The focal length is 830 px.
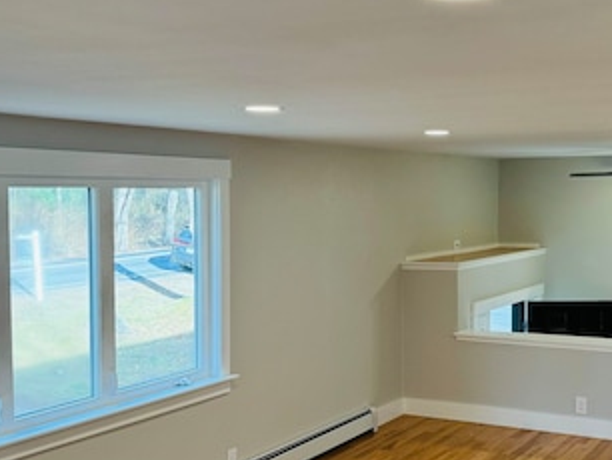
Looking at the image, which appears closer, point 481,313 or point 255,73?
point 255,73

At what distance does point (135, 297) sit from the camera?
4.63 meters

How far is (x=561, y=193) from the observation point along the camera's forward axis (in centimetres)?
808

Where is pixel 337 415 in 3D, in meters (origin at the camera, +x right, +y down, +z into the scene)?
(0.23, 1.33, 5.99)

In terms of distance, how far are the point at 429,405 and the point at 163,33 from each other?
5341 mm

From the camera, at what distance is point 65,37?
189cm

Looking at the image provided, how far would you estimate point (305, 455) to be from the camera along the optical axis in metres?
5.60

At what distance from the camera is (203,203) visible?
16.0 feet

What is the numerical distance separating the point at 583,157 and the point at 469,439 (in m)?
3.22

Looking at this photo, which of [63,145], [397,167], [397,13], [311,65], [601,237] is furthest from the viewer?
[601,237]

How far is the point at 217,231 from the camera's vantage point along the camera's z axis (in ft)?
16.1

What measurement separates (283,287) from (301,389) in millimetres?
726

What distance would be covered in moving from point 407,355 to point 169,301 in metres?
2.56

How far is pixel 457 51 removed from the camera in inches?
74.5

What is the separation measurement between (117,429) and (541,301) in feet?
15.9

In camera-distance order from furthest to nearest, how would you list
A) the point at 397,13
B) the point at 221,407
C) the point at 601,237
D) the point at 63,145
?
1. the point at 601,237
2. the point at 221,407
3. the point at 63,145
4. the point at 397,13

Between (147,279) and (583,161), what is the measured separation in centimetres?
489

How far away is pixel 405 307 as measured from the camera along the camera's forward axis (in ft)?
22.0

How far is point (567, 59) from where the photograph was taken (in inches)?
77.4

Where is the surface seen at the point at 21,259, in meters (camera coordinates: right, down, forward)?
(-1.28, 0.13, 4.03)

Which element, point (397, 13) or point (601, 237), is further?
point (601, 237)

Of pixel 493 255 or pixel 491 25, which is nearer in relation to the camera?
pixel 491 25

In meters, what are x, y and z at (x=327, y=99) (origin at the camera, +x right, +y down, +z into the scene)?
(0.08, -0.45, 2.92)
